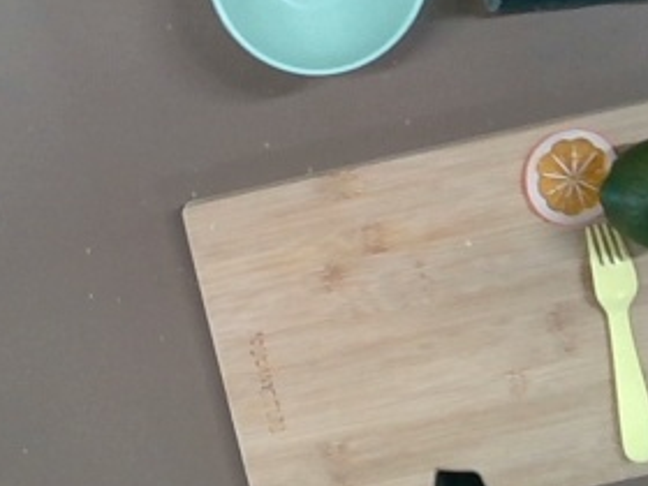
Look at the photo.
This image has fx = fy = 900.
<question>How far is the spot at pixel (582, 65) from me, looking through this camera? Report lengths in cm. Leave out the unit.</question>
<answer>55.2</answer>
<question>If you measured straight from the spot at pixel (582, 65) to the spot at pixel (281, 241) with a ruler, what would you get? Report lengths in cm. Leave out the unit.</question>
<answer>21.1</answer>
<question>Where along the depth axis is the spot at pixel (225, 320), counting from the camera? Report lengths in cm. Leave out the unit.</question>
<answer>55.9</answer>
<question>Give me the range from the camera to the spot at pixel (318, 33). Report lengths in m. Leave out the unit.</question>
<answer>0.511</answer>
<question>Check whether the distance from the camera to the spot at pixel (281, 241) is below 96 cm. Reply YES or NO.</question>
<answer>YES</answer>
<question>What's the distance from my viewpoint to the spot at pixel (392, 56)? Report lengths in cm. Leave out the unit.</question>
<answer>54.1</answer>
